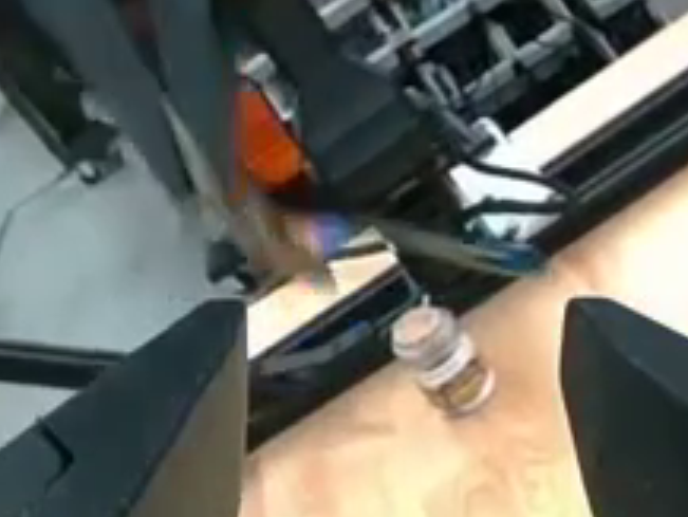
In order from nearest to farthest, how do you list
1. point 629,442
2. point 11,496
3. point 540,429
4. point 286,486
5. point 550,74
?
point 11,496
point 629,442
point 540,429
point 286,486
point 550,74

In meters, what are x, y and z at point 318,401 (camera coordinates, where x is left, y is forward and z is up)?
(0.017, 0.679, -0.091)

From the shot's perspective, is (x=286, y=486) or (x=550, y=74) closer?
(x=286, y=486)

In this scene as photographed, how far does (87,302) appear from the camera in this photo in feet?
10.95

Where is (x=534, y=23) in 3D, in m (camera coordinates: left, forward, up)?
(-0.418, 2.238, 0.519)

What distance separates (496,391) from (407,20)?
1.70 meters

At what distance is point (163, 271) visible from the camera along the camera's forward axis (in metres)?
3.15

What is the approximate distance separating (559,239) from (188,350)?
0.59 m

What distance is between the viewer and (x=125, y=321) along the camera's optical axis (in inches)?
120.55

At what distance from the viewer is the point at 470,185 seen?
70.9 centimetres

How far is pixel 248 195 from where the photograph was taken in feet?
0.77

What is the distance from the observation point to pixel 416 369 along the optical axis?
0.58m

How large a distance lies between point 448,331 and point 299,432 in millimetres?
148

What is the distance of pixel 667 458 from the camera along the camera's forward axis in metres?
0.09

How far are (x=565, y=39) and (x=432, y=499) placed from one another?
1.85m

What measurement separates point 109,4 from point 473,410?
0.41 metres

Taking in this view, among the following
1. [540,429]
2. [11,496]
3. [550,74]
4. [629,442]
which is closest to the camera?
[11,496]

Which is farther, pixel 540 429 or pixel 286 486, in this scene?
pixel 286 486

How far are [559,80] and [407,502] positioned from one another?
73.25 inches

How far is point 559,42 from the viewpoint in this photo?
88.24 inches

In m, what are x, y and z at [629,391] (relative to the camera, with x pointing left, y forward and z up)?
(-0.024, 0.090, -0.011)

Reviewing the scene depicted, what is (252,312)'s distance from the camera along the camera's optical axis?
0.83 metres

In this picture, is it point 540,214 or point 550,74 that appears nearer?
point 540,214
